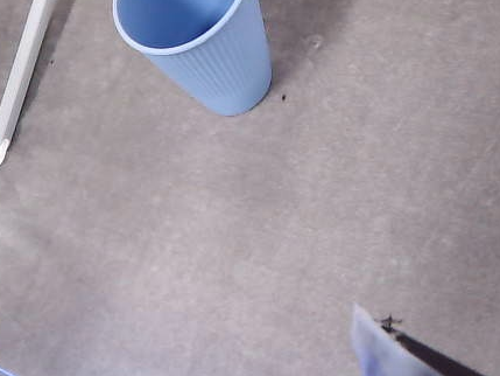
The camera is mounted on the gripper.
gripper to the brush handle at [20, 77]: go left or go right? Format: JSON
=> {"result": "left"}
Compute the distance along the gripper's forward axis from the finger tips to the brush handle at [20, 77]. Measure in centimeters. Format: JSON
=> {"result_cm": 35.3}
